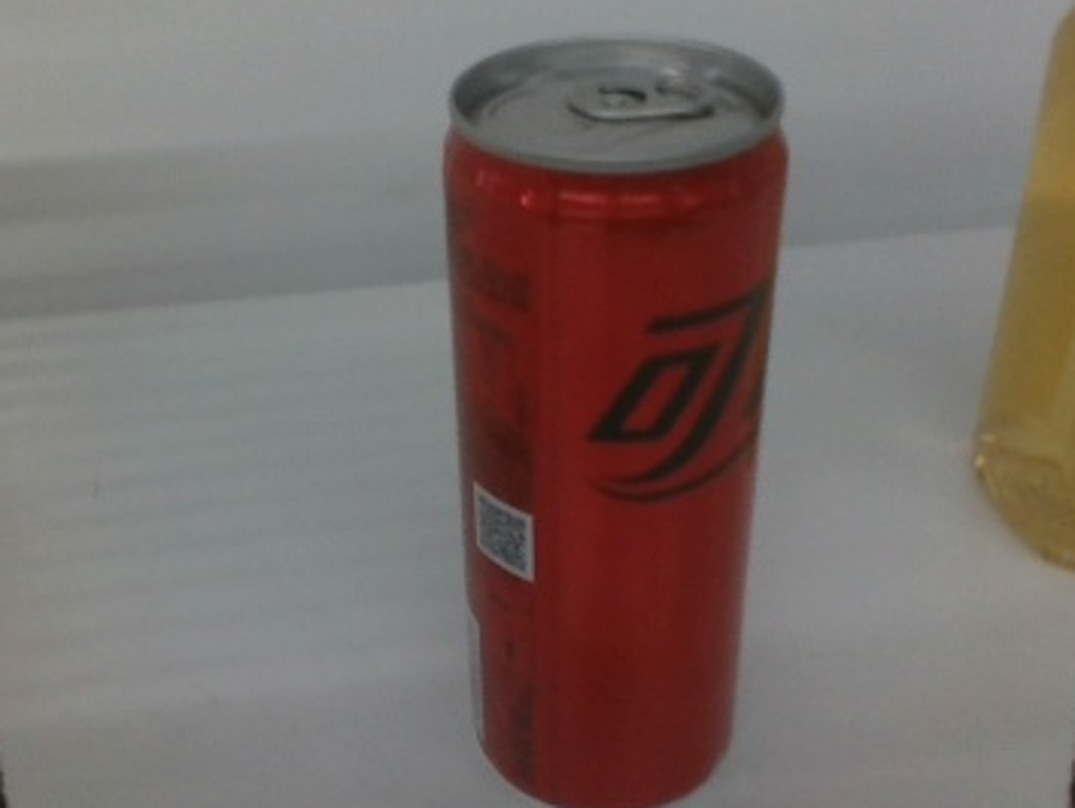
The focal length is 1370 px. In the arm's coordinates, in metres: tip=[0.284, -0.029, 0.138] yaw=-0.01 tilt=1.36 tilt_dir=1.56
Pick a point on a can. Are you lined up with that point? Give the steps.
Can: at (608, 417)
Where the gripper would land if lowered vertically: below the picture
Error right in the picture ≈ 0.017 m
Error up in the picture ≈ 0.104 m
Picture right, in the arm's axes = (cos(yaw), sin(yaw)) = (cos(-0.01), sin(-0.01)) = (1.000, -0.010)
Picture up, in the arm's axes = (-sin(yaw), cos(yaw)) = (0.010, 1.000)
Move = error right × picture right + error up × picture up = 0.017 × (1.000, -0.010) + 0.104 × (0.010, 1.000) = (0.018, 0.104) m
New position = tip + move = (0.284, -0.029) + (0.018, 0.104) = (0.302, 0.075) m
Distance to move = √(0.018² + 0.104²) = 0.106 m
Lined up (within 0.02 m)? 0.106 ≥ 0.02, so no
